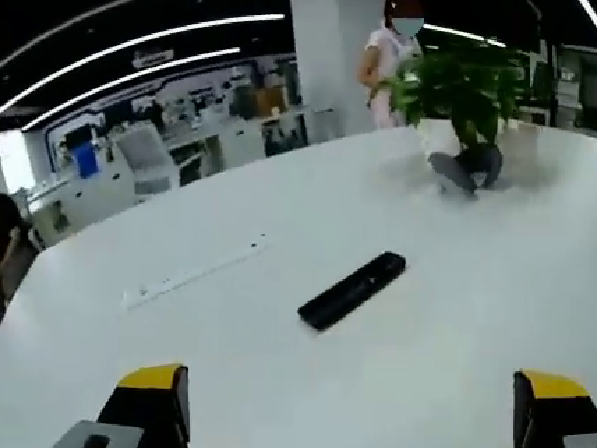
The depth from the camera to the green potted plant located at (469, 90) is 0.49 m.
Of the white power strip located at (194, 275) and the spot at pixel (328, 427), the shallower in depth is the spot at pixel (328, 427).
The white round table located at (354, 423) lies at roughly 0.19 m from the camera.
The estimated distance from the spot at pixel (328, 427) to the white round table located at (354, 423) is 0.02 m.
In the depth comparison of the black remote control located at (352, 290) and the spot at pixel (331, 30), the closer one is the black remote control located at (352, 290).
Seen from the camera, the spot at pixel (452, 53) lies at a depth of 0.53 m.
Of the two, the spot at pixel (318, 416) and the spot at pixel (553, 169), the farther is the spot at pixel (553, 169).
